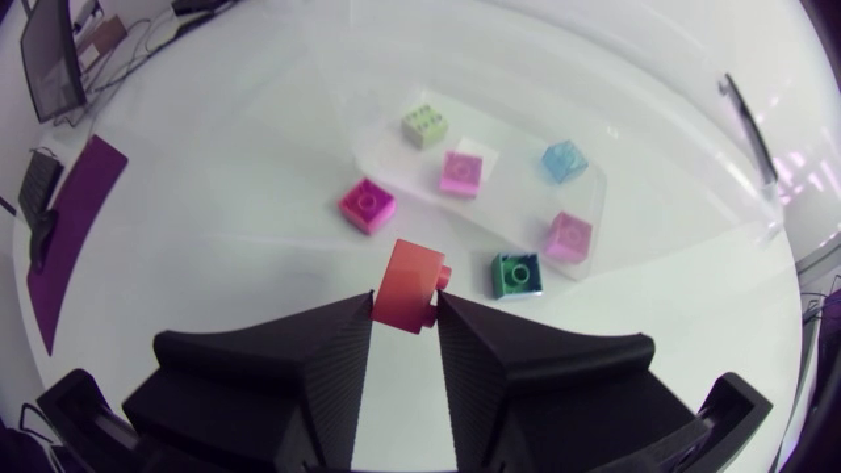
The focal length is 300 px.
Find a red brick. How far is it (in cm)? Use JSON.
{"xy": [410, 285], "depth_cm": 11.1}
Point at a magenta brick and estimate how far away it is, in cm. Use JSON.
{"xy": [365, 205], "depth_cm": 23.0}
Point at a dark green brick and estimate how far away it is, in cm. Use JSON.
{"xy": [517, 273], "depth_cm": 20.6}
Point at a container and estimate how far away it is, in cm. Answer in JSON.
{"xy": [598, 197], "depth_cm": 25.5}
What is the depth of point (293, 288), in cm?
21.4
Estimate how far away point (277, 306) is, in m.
0.207
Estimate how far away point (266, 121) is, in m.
0.292
